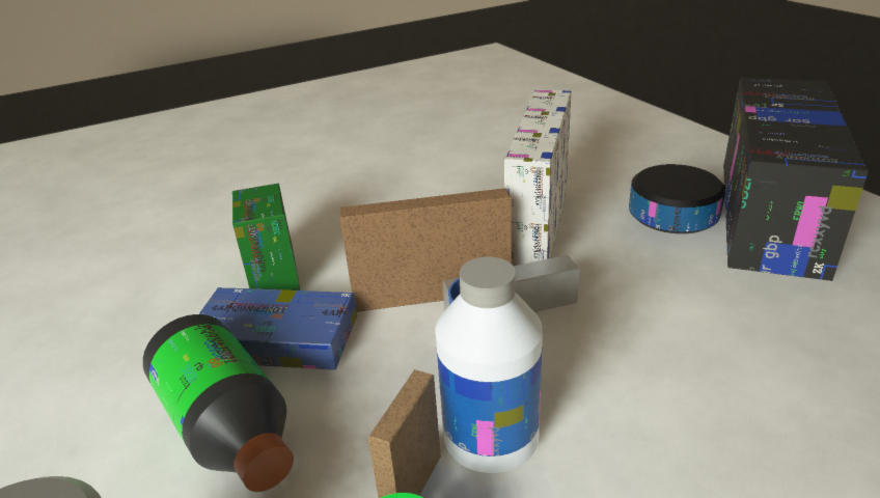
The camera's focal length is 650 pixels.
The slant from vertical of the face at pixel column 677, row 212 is 1°.
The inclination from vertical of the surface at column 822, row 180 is 0°.
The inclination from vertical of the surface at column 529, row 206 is 0°.
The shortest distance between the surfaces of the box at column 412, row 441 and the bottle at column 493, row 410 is 6 millimetres.
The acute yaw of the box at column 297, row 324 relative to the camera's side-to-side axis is 8°.
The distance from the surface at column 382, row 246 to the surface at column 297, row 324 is 86 millimetres.
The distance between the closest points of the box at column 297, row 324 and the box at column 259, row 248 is 11 millimetres.
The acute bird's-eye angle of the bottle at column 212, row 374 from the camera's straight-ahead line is 36°.
